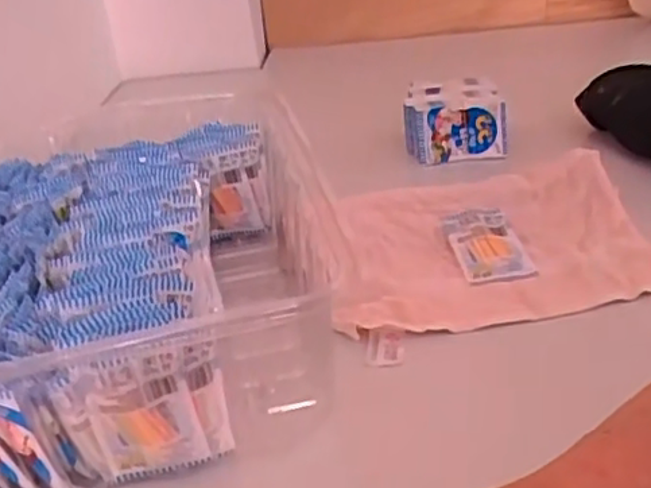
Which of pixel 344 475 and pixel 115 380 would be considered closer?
pixel 115 380

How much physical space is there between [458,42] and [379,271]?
0.978 meters

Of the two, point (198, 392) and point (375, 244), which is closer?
point (198, 392)

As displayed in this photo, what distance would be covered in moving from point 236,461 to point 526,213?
37.9 cm

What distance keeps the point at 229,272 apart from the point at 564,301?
0.315 meters

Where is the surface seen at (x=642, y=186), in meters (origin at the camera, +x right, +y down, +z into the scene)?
(0.337, -0.061, 0.807)

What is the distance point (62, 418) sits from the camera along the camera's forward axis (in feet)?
1.598

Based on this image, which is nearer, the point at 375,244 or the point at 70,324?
the point at 70,324

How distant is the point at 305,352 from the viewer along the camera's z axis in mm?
598

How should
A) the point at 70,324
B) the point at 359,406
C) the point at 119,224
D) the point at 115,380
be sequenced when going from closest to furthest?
1. the point at 115,380
2. the point at 70,324
3. the point at 359,406
4. the point at 119,224

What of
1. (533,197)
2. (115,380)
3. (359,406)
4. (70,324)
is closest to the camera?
(115,380)

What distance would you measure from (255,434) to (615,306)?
0.314 m

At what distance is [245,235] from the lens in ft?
2.659

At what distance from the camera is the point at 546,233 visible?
28.23 inches

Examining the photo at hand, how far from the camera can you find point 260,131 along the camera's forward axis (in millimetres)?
786

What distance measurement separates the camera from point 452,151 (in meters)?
0.938

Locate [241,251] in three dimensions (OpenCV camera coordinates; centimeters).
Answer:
(-8.5, 0.8, 79.3)

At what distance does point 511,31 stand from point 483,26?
0.190 ft

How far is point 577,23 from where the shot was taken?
4.837 feet

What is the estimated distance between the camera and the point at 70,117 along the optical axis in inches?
50.40

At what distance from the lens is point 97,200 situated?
717mm

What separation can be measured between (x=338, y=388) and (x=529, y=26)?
3.739 ft

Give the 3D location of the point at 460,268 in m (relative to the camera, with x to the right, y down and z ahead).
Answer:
(0.125, 0.023, 0.708)
